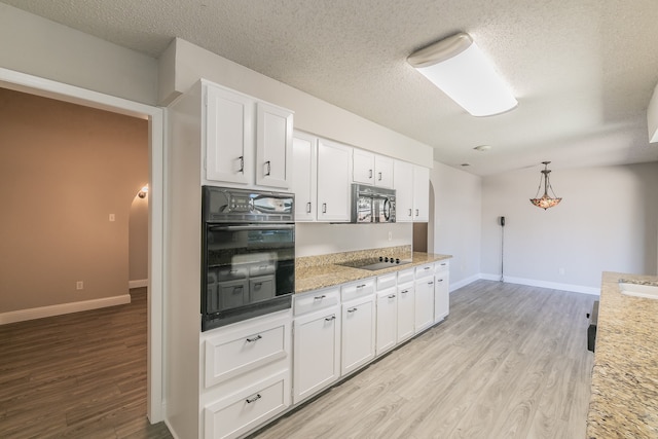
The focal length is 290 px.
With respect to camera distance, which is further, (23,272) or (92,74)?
(23,272)

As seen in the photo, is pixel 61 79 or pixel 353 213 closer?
pixel 61 79

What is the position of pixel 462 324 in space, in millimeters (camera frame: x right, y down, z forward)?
(1972, 1553, 4352)

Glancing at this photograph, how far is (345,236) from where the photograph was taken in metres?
3.67

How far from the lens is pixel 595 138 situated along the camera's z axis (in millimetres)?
4027

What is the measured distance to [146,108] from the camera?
219 centimetres

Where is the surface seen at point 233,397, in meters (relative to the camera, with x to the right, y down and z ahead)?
(-0.61, 1.13, 1.87)

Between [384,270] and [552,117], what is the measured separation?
2528 millimetres

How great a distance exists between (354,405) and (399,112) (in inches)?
114

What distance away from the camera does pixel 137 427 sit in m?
2.13

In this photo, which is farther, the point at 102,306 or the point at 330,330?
the point at 102,306

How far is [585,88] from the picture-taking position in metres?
2.57

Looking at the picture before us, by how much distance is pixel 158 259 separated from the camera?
220 centimetres

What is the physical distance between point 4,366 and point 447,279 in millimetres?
5196

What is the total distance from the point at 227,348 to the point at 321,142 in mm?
1981

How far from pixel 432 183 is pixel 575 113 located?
2572mm

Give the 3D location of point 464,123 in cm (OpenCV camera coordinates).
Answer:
(162, -115, 352)

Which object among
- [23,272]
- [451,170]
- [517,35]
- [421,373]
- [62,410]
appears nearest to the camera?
[517,35]

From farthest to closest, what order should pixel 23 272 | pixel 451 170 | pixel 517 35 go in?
pixel 451 170
pixel 23 272
pixel 517 35

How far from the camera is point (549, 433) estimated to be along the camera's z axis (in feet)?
7.02

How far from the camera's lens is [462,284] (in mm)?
6645

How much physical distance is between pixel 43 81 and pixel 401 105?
9.21ft

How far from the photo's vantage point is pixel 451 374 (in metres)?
2.95
